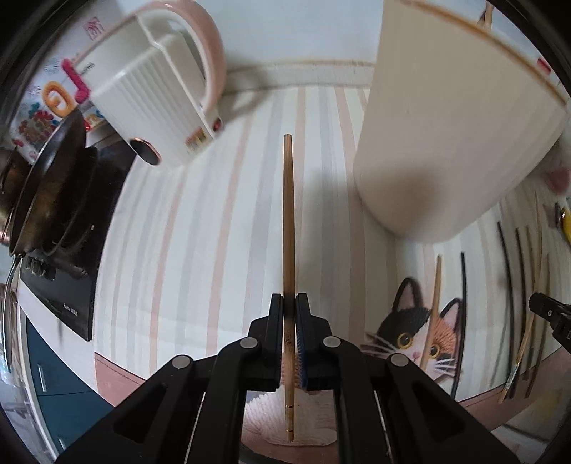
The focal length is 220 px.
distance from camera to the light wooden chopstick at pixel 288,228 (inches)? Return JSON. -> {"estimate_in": 4.9}
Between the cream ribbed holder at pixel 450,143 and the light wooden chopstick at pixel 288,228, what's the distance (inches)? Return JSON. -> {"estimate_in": 4.3}
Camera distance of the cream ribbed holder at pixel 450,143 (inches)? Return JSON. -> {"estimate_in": 3.5}
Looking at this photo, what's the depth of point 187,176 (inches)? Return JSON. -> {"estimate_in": 10.0}
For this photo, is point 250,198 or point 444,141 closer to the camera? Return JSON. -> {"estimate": "point 444,141"}
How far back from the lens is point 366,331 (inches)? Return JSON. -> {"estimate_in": 6.9}
